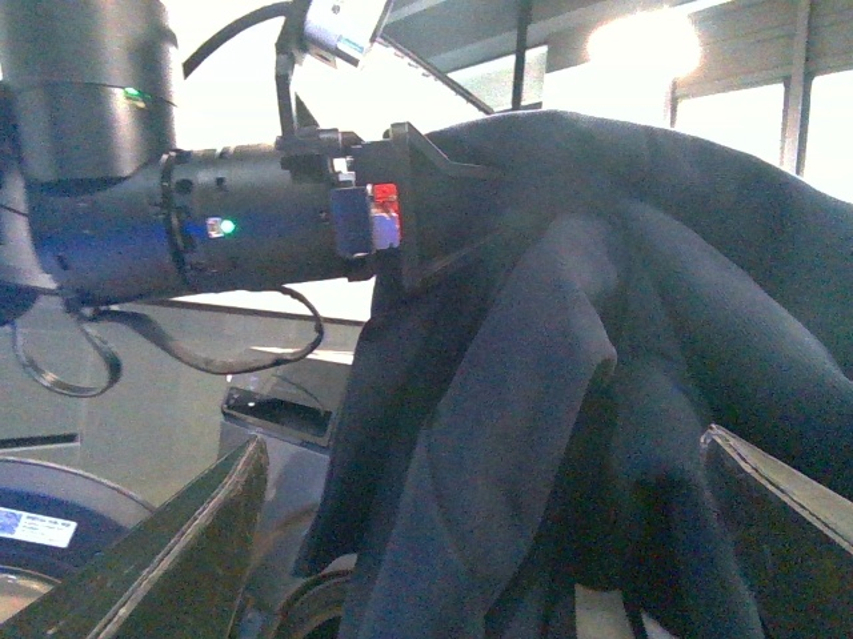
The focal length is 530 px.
Am I to the right of the clothes located at (601, 333), meaning I should slide left? Answer: Nope.
What's the forward offset of the clothes located at (601, 333) from the fingertips along the tool axis? Answer: About 2.1 inches.
